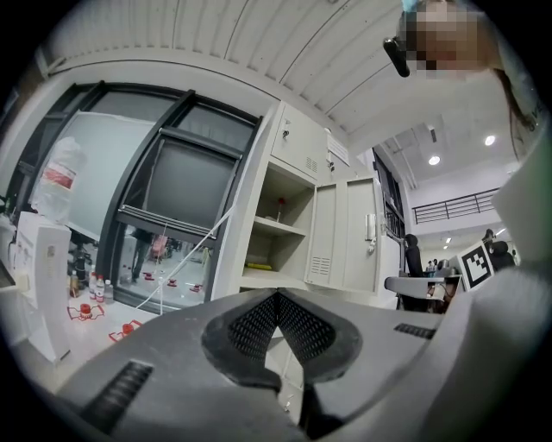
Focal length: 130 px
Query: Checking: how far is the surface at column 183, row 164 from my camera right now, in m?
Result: 1.030 metres
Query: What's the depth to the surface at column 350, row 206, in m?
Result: 0.459 metres
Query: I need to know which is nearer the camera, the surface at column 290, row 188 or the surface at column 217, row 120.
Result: the surface at column 290, row 188
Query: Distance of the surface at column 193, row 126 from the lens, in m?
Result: 1.161 metres
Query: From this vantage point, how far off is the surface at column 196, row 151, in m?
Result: 1.092 metres
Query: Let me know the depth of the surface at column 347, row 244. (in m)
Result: 0.425 metres
